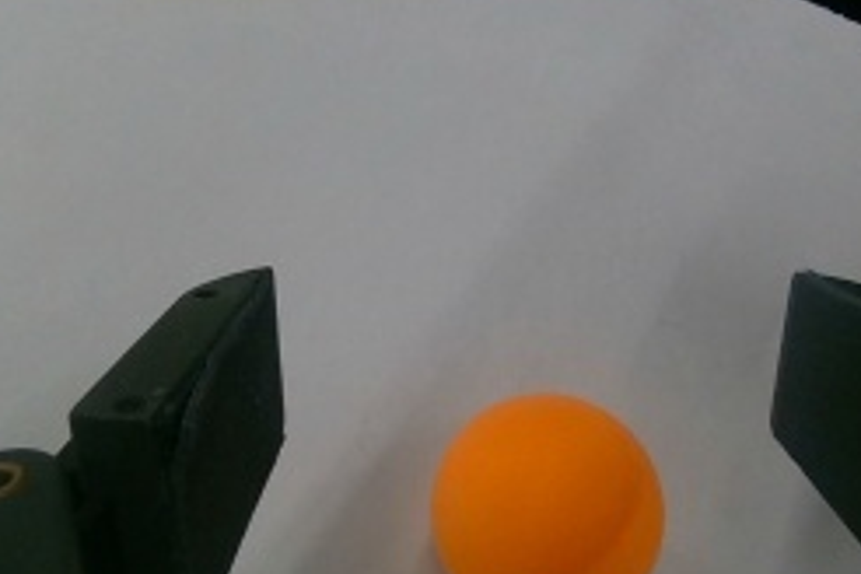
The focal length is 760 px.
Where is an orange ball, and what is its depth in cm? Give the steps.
Pixel: (547, 512)
Edge pixels: (432, 512), (663, 512)
Span in the image = 663 - 432 = 231 px
Physical span ≈ 3.8 cm
Distance = focal length · physical span / span in the image = 760 · 3.8 / 231 = 12.5 cm
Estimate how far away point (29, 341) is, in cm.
15.6
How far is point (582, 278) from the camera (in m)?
0.19
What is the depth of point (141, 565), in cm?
7.0
